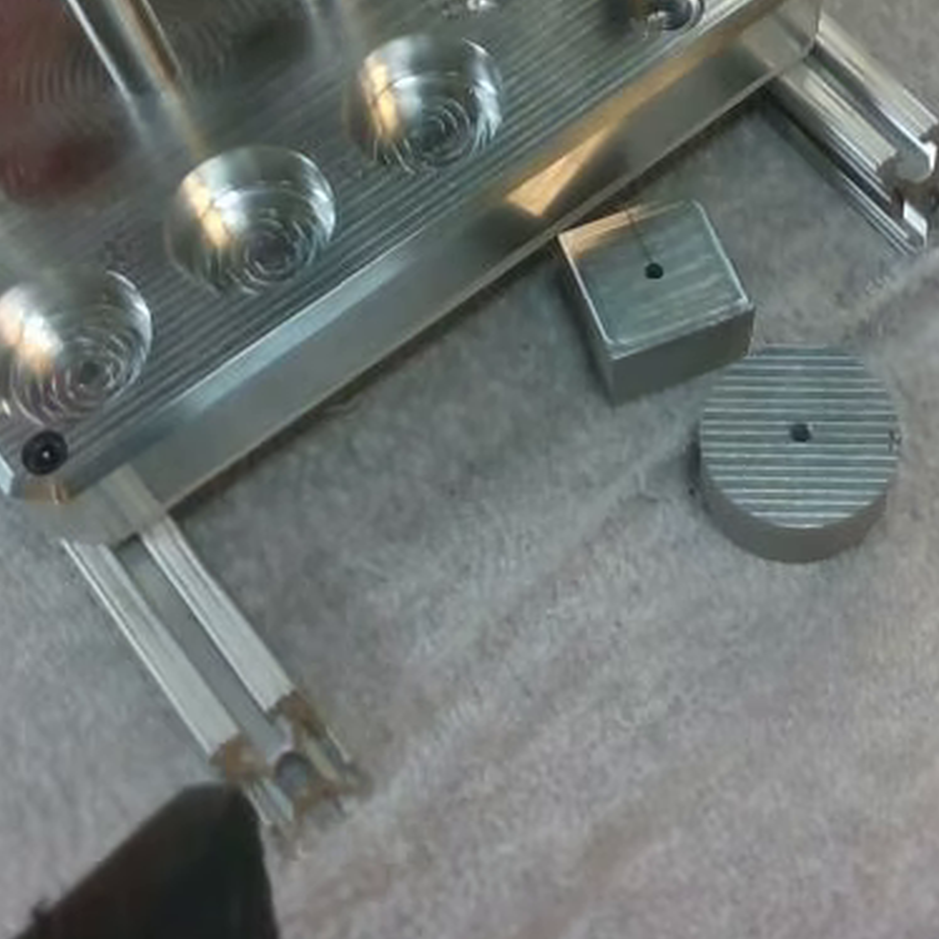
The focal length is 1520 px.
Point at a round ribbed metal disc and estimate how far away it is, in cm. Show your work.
Pixel: (797, 428)
Edge pixels: (799, 347), (799, 561)
Apparent span = 561 - 347 = 214 px
Actual span: about 5.3 cm
Depth = focal length * actual span / apparent span = 1520 * 5.3 / 214 = 37.6 cm
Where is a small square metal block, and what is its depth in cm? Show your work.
Pixel: (669, 315)
Edge pixels: (630, 212), (689, 378)
Apparent span = sqrt((689 - 630)^2 + (378 - 212)^2) = 176 px
Actual span: about 4.6 cm
Depth = focal length * actual span / apparent span = 1520 * 4.6 / 176 = 39.7 cm
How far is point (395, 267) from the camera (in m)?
0.372
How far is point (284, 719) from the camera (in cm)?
36.0
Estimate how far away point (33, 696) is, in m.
0.385
